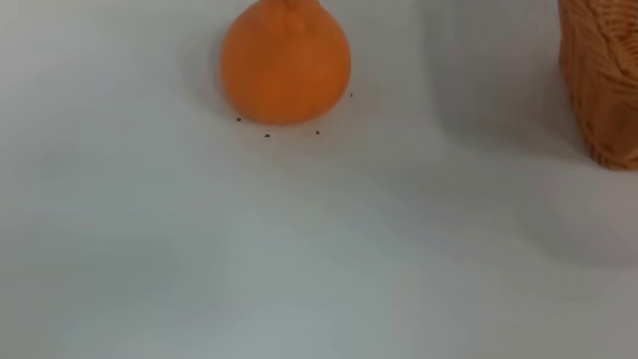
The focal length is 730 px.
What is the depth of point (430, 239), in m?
0.446
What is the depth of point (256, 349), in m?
0.402
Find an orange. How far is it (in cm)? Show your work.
Pixel: (286, 55)
Edge pixels: (233, 108), (333, 18)
Size in pixels = sqrt((333 - 233)**2 + (108 - 18)**2) = 135 px
Real size ~ 8.4 cm
Distance from the camera = focal length * real size / size in pixels = 730 * 8.4 / 135 = 45.4 cm
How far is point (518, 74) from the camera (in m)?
0.525
